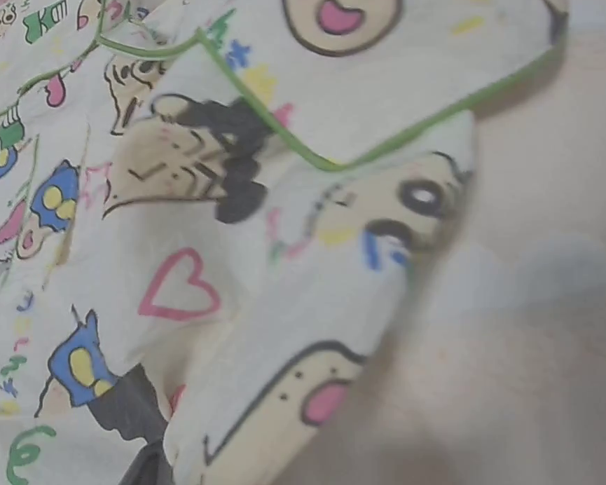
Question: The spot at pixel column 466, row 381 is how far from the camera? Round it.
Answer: 8 centimetres

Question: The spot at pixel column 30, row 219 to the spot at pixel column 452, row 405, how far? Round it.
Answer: 17 centimetres

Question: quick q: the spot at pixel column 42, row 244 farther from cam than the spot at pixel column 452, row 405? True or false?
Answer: true

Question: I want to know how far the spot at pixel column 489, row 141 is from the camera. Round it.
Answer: 10 centimetres

